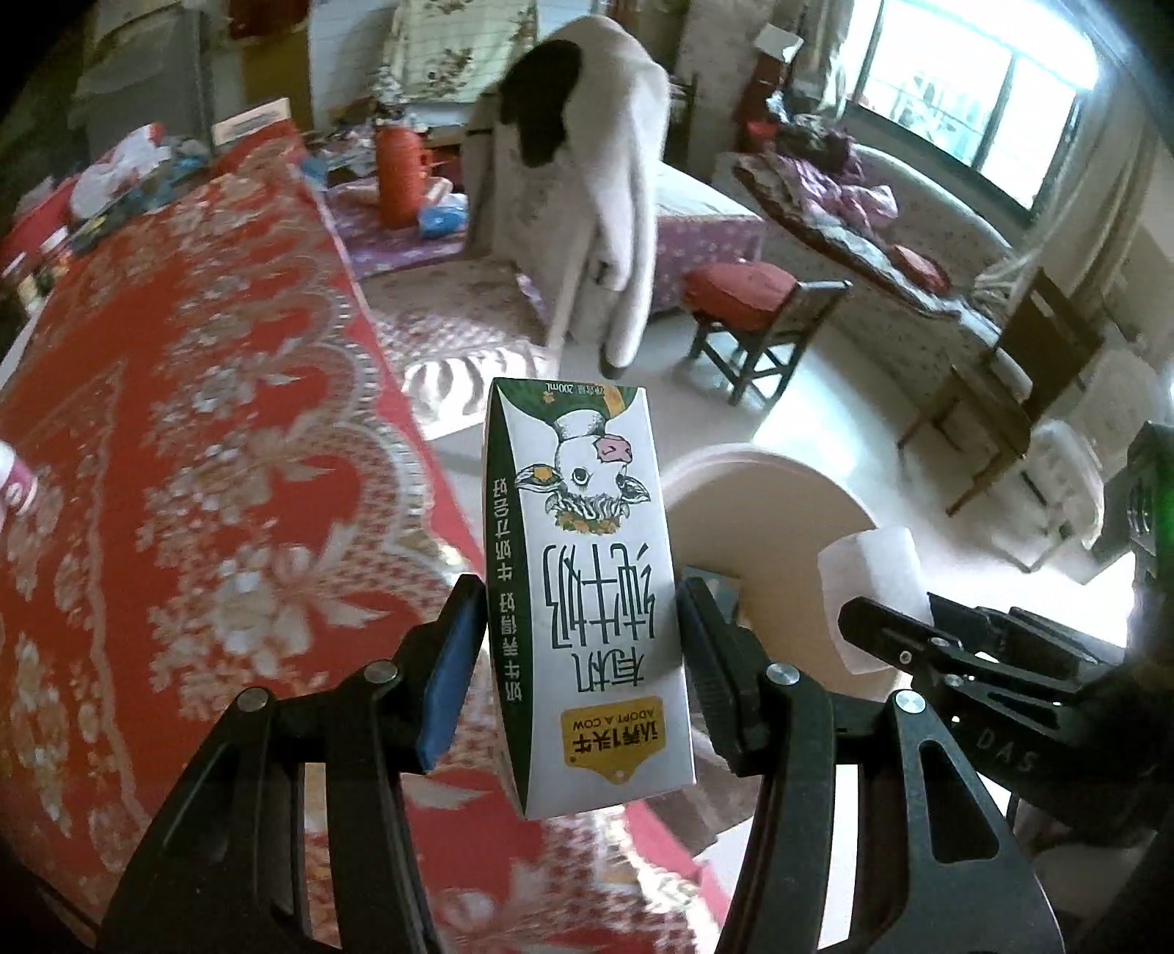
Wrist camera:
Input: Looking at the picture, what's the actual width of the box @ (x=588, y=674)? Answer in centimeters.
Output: Roughly 4.6 centimetres
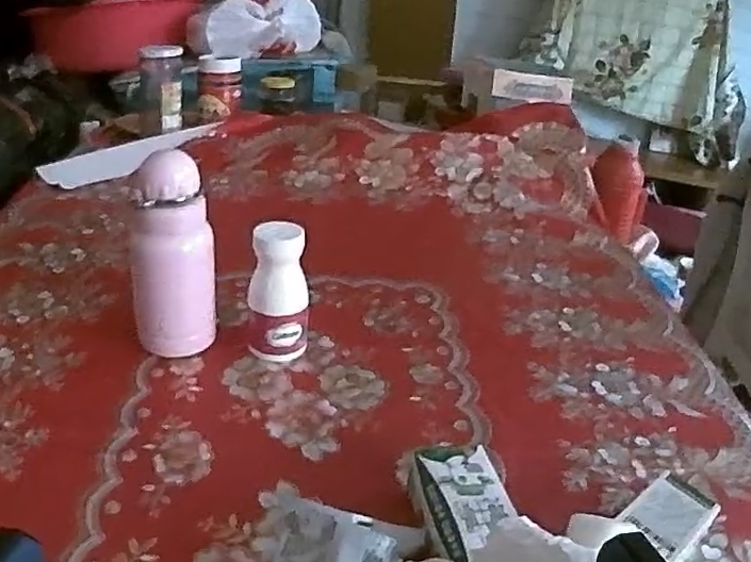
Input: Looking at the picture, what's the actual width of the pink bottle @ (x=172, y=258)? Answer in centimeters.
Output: Roughly 6.5 centimetres
